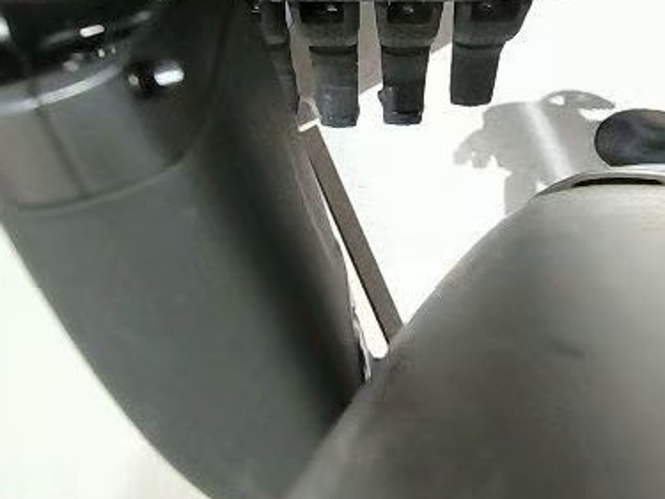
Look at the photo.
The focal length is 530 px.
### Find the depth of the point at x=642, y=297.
About 91 mm.

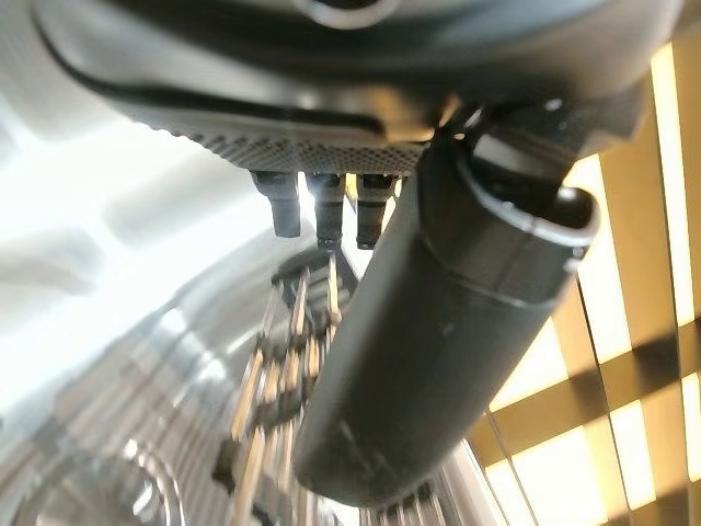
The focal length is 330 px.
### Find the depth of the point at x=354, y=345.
About 63 mm.

